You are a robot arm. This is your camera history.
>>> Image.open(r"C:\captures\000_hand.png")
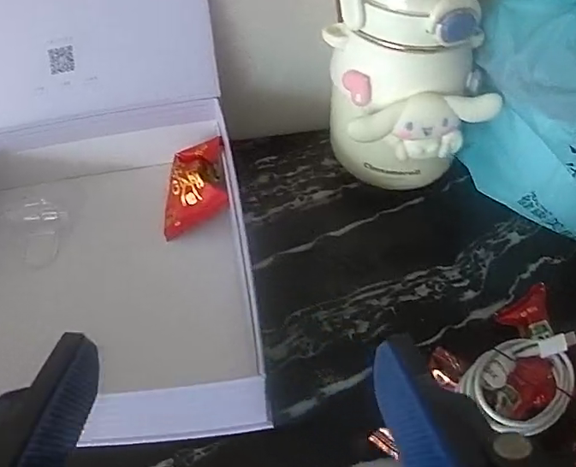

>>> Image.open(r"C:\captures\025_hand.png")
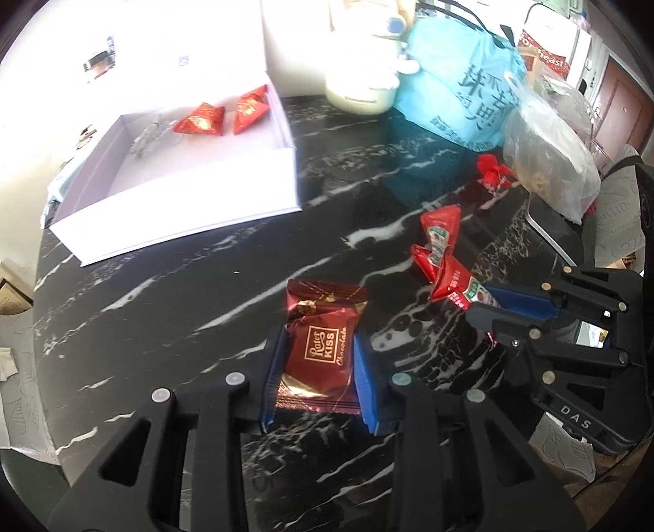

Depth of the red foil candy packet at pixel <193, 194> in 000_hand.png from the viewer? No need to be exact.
About 0.35 metres.

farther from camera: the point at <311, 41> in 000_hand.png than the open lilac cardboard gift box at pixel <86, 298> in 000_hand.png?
yes

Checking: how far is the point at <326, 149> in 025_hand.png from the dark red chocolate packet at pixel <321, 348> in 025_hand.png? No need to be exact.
That's roughly 0.21 metres.

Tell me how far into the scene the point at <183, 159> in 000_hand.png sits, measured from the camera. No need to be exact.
The camera is 0.36 metres from the point at <183, 159> in 000_hand.png.

